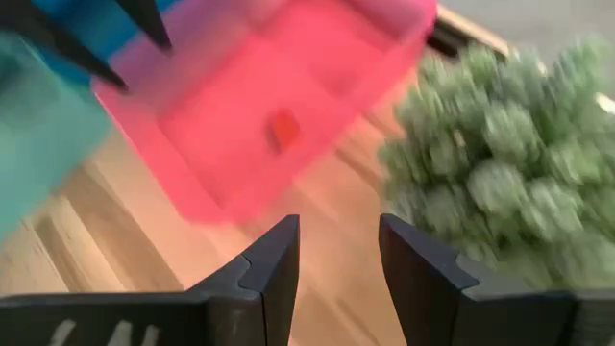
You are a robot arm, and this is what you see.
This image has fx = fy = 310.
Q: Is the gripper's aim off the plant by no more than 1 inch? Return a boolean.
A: False
